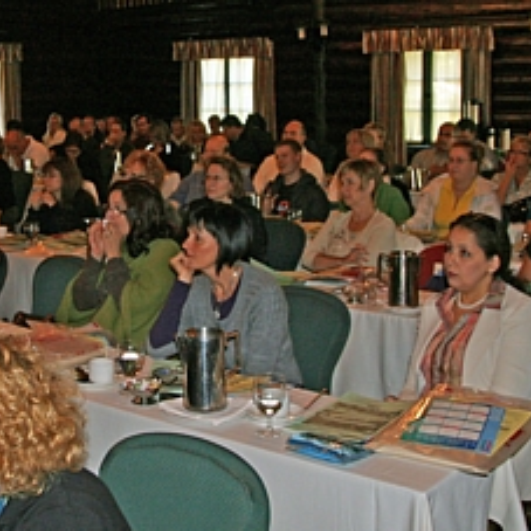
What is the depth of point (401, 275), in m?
5.334
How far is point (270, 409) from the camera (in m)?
3.490
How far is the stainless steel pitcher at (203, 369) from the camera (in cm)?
357.6
